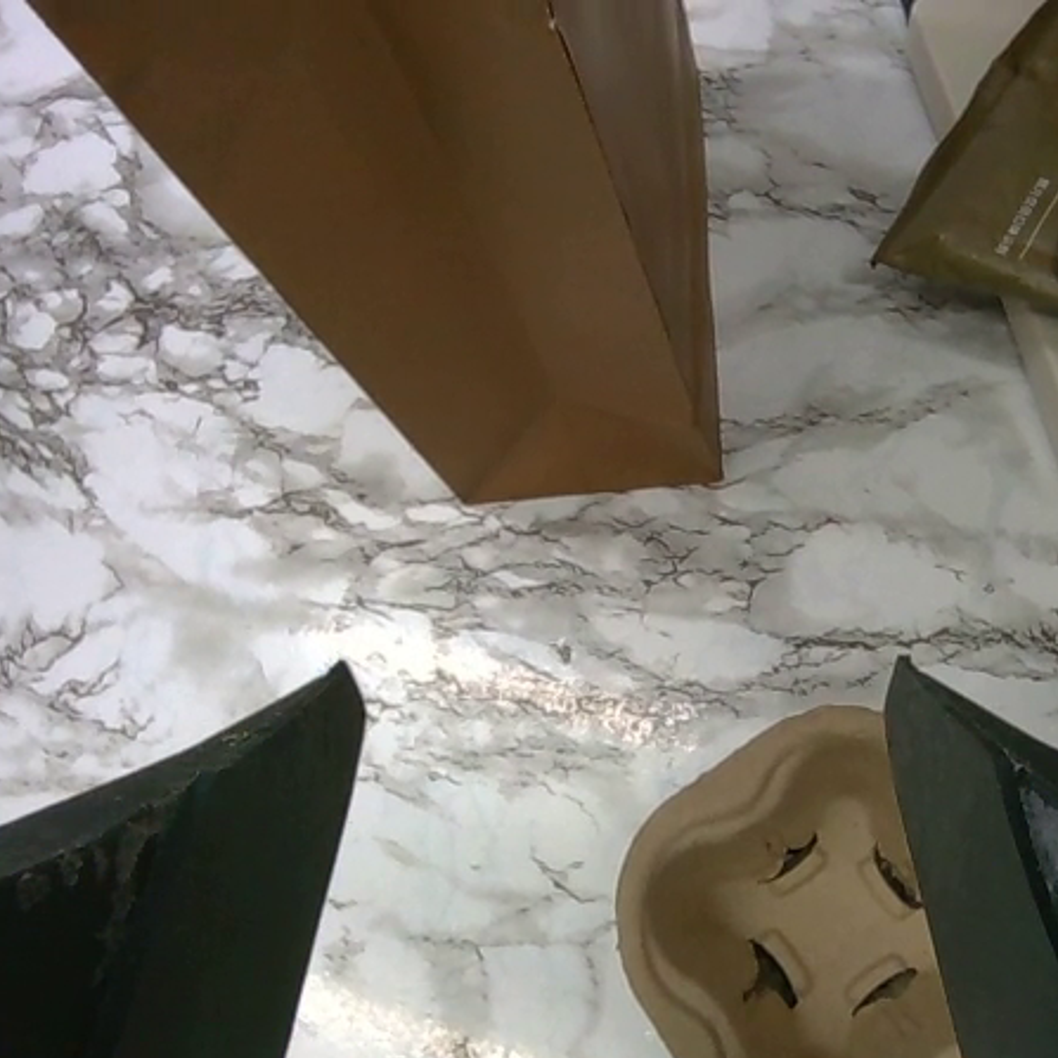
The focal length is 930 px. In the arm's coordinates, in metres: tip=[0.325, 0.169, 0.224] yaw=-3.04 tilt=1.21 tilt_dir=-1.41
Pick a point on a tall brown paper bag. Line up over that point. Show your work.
Tall brown paper bag: pixel (465, 178)
Going straight down, the gripper lands at: (702, 779)
Error right in the image ≈ -0.047 m
Error up in the image ≈ 0.141 m
Image right, in the arm's axes = (cos(yaw), sin(yaw)) = (cos(-3.04), sin(-3.04)) = (-0.995, -0.101)
Image up, in the arm's axes = (-sin(yaw), cos(yaw)) = (0.101, -0.995)
Move = error right · image right + error up · image up = -0.047 · (-0.995, -0.101) + 0.141 · (0.101, -0.995) = (0.061, -0.136) m
Target = tip + move = (0.325, 0.169) + (0.061, -0.136) = (0.386, 0.033) m
Length of the move = √(0.061² + (-0.136)²) = 0.149 m
Lined up before moving (within 0.02 m)? 0.149 ≥ 0.02, so no
